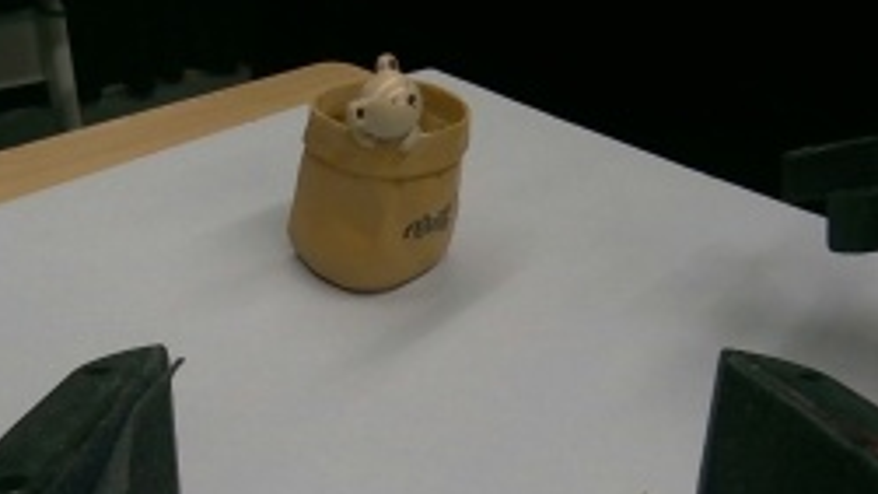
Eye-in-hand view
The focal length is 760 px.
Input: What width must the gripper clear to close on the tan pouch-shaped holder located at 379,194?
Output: roughly 3.0 inches
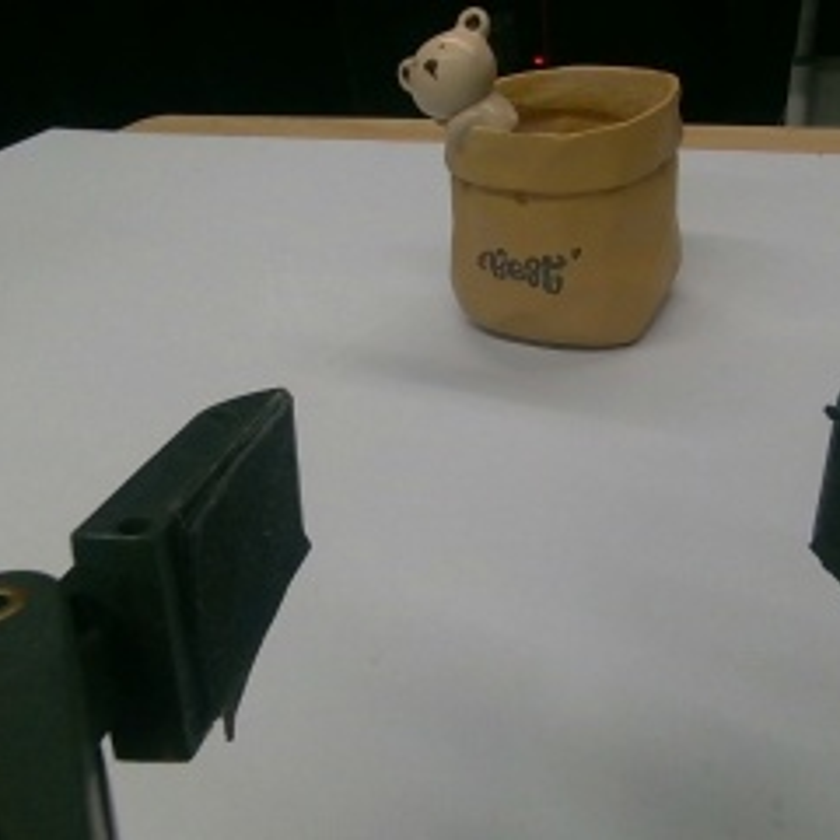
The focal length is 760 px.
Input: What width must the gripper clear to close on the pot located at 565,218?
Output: roughly 2.9 inches
